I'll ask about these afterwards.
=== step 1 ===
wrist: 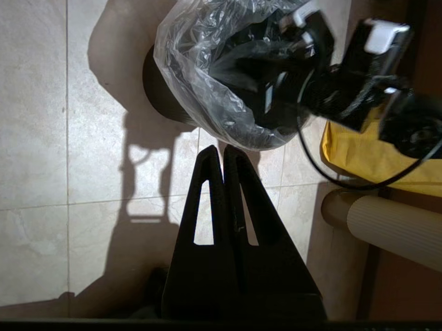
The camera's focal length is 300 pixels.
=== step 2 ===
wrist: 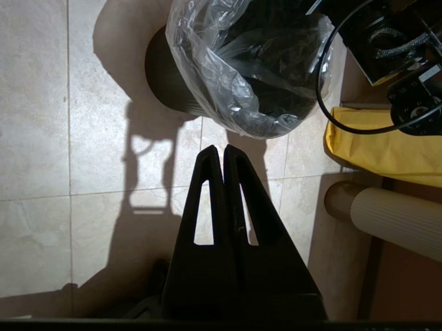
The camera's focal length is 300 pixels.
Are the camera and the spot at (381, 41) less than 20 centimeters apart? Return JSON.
{"result": false}
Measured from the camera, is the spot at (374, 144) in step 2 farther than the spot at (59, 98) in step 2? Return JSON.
{"result": true}
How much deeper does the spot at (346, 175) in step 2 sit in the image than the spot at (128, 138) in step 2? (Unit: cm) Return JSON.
{"result_cm": 48.7}
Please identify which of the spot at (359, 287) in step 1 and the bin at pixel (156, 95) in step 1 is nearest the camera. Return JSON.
{"result": "bin at pixel (156, 95) in step 1"}
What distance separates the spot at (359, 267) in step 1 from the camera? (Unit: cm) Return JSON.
{"result_cm": 128.2}
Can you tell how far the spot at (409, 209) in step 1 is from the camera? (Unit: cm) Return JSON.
{"result_cm": 92.0}
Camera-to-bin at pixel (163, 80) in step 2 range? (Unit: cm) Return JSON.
{"result_cm": 58.4}
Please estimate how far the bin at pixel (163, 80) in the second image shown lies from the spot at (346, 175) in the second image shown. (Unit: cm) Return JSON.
{"result_cm": 80.5}
